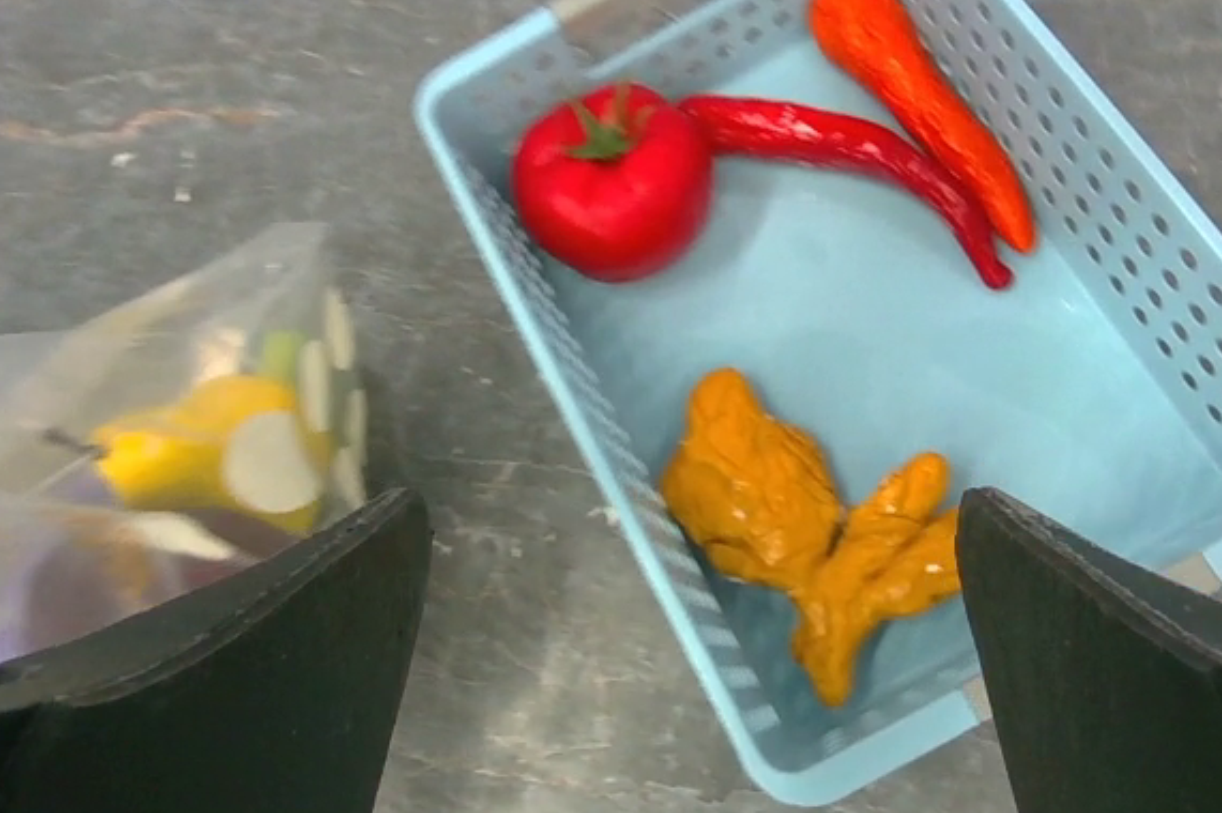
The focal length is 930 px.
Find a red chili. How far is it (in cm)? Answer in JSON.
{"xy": [760, 129], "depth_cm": 38.6}
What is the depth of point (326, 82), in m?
0.47
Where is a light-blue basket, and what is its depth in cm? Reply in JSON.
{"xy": [1118, 388], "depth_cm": 35.9}
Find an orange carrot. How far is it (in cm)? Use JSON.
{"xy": [861, 22], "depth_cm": 38.5}
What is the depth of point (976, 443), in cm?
36.2
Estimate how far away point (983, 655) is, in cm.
13.5
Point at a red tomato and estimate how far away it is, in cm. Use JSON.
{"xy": [615, 157], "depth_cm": 35.5}
